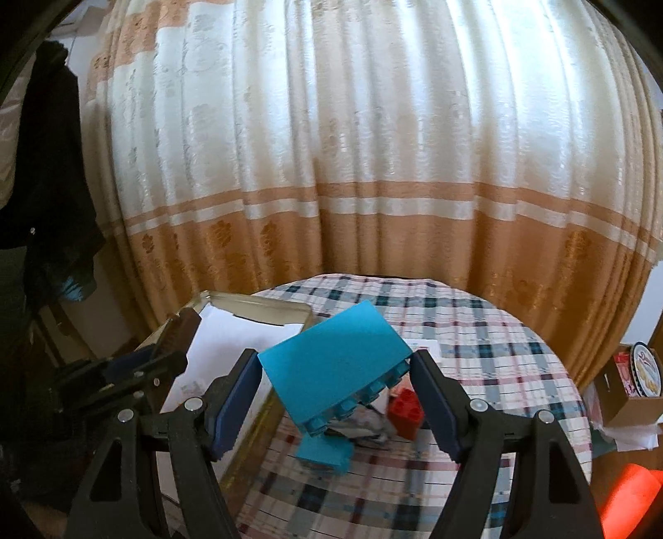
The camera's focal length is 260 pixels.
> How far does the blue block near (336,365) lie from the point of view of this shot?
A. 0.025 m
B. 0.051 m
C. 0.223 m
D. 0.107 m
D.
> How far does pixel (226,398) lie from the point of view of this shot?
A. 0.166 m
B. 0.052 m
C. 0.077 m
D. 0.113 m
C.
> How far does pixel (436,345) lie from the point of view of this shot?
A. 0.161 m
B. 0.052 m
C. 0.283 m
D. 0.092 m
C.
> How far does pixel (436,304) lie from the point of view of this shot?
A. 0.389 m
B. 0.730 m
A.
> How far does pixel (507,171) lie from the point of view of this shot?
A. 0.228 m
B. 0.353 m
B.
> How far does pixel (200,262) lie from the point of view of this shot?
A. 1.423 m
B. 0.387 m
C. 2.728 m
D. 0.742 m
D.
